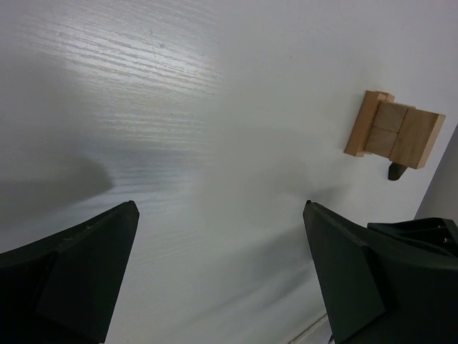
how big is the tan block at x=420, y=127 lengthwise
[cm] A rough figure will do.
6
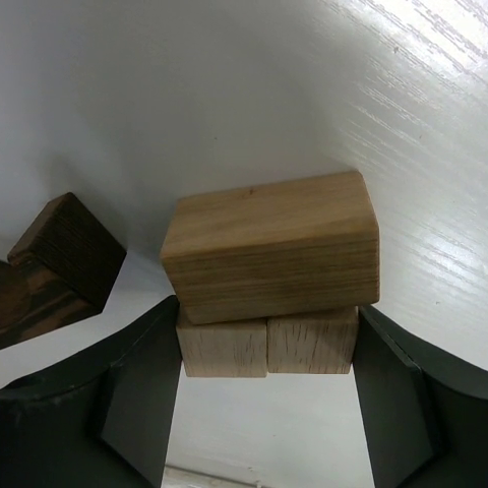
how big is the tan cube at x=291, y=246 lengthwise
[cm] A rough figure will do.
6
